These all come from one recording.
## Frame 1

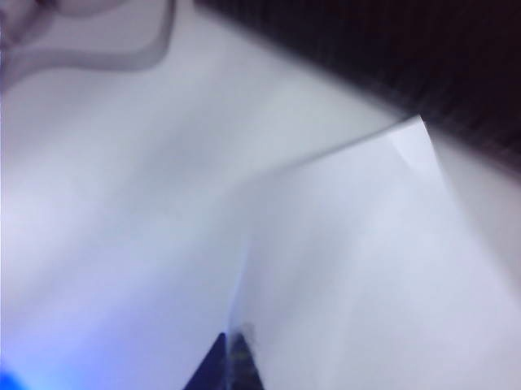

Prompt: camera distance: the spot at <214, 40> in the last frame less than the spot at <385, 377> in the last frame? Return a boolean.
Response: false

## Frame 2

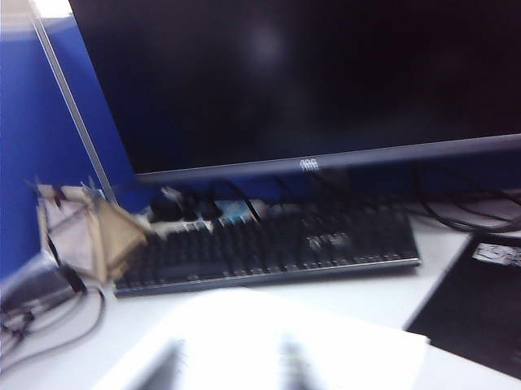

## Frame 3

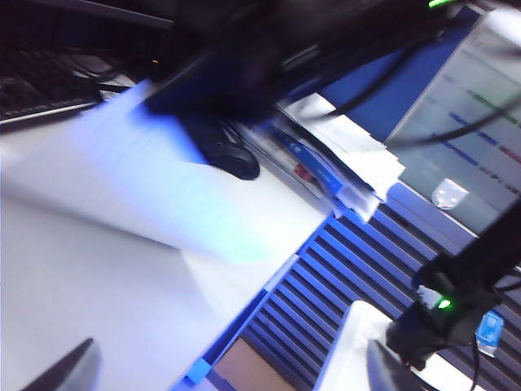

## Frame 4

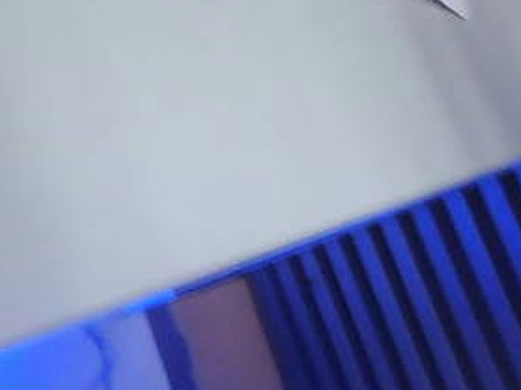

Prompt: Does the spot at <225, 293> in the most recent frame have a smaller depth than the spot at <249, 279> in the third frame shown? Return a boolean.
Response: false

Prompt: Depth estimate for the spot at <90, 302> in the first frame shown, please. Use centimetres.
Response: 26.6

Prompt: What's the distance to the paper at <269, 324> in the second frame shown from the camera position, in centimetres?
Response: 43.5

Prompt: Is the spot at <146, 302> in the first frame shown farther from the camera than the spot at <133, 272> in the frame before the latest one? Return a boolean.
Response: false

